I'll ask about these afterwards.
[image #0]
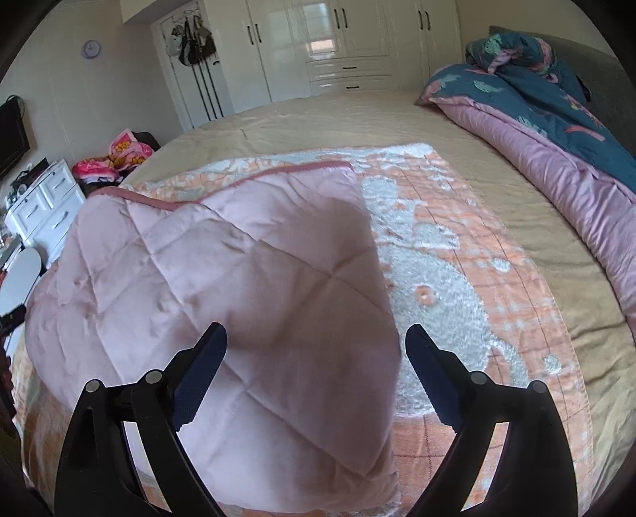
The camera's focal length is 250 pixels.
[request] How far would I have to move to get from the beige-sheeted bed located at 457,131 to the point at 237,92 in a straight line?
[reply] Around 225.1 centimeters, point to point.
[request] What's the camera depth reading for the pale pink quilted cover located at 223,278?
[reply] About 16.9 centimeters.
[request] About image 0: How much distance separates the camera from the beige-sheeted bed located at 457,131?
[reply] About 57.5 centimeters.
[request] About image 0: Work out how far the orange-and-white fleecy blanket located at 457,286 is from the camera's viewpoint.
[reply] Close to 22.4 centimeters.
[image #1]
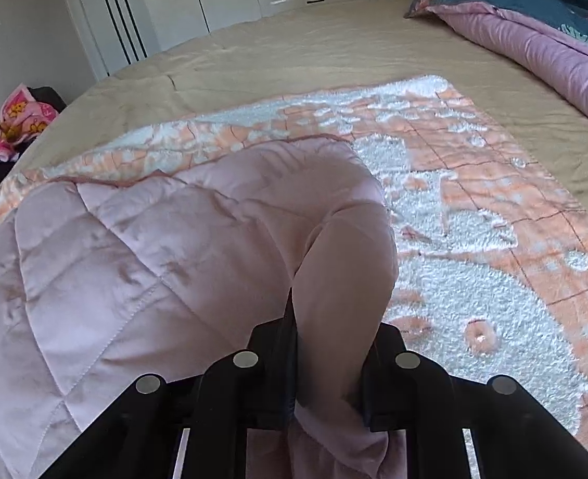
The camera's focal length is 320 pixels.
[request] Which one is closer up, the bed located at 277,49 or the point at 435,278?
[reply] The point at 435,278 is nearer.
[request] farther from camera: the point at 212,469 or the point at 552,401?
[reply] The point at 552,401.
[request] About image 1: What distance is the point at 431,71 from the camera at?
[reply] Around 46.3 centimeters.
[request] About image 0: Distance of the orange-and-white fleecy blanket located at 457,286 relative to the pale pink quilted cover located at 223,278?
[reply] Estimated: 22.3 centimeters.
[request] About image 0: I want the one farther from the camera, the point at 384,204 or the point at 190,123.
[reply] The point at 190,123, I'd say.
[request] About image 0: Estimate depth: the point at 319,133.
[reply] Somewhere near 64.2 centimeters.
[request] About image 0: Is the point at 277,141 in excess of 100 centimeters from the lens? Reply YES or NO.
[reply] NO
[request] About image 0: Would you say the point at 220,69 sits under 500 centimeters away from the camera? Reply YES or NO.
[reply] YES
